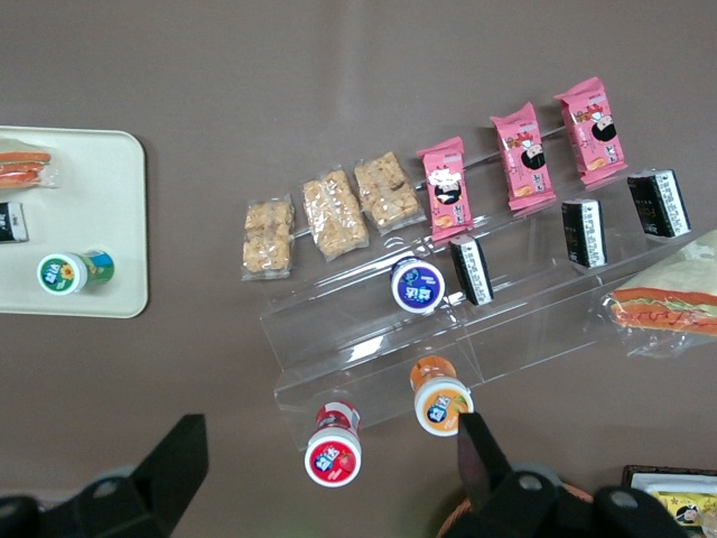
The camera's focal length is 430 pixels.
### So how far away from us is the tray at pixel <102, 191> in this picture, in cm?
Approximately 61.2 centimetres.

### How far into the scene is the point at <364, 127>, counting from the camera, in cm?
Approximately 59.8 centimetres.

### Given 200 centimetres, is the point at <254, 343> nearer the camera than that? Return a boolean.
True

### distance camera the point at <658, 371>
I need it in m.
Approximately 0.640 metres.

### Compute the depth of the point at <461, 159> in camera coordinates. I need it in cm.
Approximately 53.9 centimetres.

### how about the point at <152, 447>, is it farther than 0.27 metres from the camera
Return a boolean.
True

